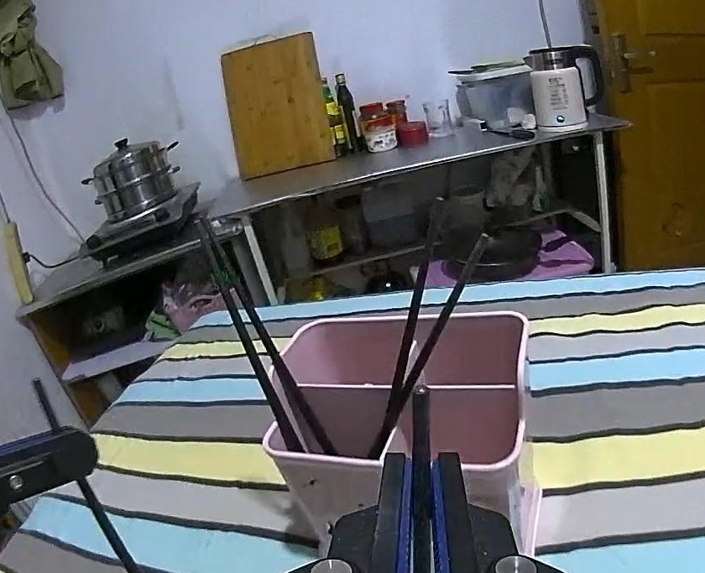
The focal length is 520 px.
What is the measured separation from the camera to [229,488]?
410 mm

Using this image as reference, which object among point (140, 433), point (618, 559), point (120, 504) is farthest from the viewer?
point (140, 433)

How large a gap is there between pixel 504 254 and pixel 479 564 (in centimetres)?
142.4

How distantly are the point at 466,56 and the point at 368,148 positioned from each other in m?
0.484

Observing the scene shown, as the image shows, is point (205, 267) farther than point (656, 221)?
No

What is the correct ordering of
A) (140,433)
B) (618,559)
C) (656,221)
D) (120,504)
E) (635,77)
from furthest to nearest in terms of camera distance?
(656,221) → (635,77) → (140,433) → (120,504) → (618,559)

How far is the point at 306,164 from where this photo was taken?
161.9 cm

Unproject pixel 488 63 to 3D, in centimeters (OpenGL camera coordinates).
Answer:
(40.5, 71.0, -147.8)

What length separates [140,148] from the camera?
135.6 centimetres

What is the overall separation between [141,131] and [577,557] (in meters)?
1.746

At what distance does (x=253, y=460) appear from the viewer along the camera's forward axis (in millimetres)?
434

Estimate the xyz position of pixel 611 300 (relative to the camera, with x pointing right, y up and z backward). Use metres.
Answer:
(0.289, -0.012, -0.529)

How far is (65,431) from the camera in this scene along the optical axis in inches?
6.73

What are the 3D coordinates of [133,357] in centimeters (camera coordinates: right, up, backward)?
(-64.1, -19.1, -139.6)

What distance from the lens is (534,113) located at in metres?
1.449

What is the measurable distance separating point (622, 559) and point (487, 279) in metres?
1.217

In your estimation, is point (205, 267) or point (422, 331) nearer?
point (422, 331)

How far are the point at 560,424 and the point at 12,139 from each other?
1771 mm

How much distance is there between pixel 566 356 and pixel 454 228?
1.242 metres

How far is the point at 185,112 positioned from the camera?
1.610 m

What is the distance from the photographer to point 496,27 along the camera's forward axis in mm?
1565

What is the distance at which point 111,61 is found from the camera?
1507 mm
